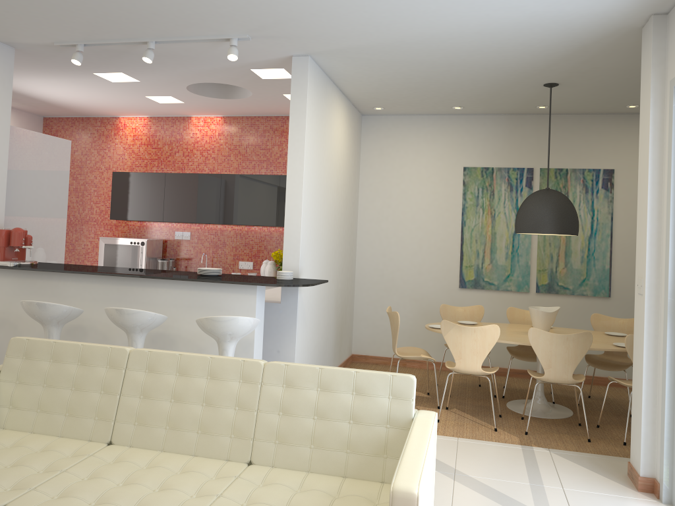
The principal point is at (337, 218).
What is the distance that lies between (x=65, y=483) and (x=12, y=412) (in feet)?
2.90

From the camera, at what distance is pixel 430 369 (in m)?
7.25

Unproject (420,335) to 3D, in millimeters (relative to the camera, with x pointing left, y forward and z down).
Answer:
(-1044, 7306, 1459)

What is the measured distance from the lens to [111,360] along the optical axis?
3.21 m

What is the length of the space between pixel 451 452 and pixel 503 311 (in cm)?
299

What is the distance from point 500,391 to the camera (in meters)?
6.34

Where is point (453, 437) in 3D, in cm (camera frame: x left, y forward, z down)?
(-95, 478, 179)

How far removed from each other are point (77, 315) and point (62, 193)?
2.27 meters

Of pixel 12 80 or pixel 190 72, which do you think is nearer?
pixel 12 80

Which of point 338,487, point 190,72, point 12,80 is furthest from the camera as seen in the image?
point 190,72

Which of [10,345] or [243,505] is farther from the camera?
[10,345]

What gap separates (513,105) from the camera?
6.74 metres

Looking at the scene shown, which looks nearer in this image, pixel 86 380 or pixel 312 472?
pixel 312 472

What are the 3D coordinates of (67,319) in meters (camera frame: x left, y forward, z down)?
(2.08, 4.49, 0.78)

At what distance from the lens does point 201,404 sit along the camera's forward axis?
119 inches

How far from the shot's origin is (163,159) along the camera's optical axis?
8.24 metres

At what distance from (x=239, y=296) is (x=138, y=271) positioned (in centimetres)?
108

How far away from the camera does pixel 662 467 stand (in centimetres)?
371

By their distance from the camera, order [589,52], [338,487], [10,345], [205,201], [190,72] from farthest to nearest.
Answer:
1. [205,201]
2. [190,72]
3. [589,52]
4. [10,345]
5. [338,487]

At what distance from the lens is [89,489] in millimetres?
2541

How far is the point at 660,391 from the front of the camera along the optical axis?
3.80 m

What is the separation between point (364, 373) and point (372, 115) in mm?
5127

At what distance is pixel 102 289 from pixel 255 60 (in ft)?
8.04
